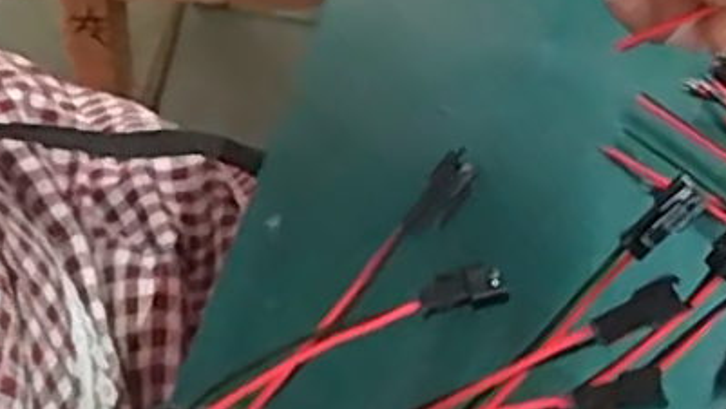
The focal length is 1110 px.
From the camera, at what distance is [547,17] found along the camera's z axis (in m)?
0.35

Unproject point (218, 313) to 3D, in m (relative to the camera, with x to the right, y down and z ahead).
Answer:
(-0.039, 0.029, 0.310)

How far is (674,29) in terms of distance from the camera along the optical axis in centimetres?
23.0

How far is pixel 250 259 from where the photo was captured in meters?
0.32

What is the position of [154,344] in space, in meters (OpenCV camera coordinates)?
(-0.070, 0.047, 0.391)

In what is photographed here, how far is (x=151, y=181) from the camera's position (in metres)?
0.43

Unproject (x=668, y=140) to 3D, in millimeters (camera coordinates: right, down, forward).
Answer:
(93, -19, 330)

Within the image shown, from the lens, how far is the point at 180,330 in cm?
39.5

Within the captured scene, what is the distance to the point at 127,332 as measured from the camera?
0.40 meters

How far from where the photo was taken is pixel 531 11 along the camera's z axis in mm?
351

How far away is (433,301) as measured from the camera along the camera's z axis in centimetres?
23.4

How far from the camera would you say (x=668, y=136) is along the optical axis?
1.082 ft
